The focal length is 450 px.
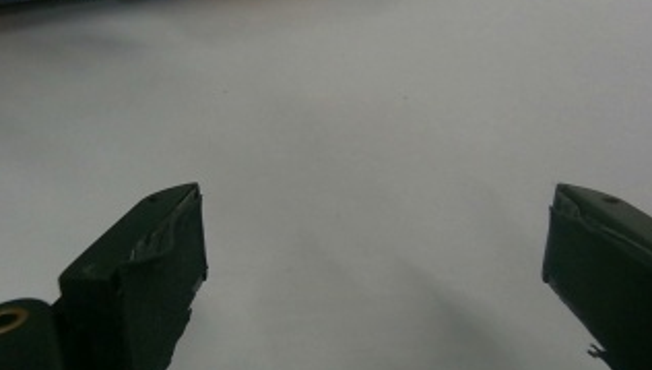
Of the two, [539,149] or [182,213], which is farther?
[539,149]

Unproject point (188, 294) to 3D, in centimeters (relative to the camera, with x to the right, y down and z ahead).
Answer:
(-2.6, 2.1, 8.6)

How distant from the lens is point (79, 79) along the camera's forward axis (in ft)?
0.518

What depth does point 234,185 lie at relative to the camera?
5.49 inches

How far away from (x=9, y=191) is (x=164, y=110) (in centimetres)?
5.1

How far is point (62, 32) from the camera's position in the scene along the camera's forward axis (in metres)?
0.170

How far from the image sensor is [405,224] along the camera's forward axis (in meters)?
0.136

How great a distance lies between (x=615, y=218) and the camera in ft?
0.243

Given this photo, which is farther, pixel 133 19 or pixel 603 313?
pixel 133 19

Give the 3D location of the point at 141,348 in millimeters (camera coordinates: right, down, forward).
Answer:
(-28, 25, 68)

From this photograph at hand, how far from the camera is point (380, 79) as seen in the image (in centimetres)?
16.9

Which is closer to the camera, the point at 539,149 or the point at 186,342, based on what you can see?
the point at 186,342

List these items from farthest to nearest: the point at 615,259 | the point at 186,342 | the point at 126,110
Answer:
the point at 126,110 > the point at 186,342 > the point at 615,259

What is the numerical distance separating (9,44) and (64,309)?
0.478 ft

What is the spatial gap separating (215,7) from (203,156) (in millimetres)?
76

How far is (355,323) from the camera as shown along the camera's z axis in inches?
4.67

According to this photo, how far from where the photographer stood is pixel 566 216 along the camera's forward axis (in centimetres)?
8.5

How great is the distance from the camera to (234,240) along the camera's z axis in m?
0.129

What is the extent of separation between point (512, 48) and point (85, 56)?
16.8cm

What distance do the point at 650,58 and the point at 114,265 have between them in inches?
8.77

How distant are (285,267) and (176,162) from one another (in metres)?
0.050

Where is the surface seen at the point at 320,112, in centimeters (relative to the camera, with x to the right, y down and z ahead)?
(-0.2, -2.5, 15.7)

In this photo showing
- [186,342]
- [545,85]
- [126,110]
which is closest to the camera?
[186,342]
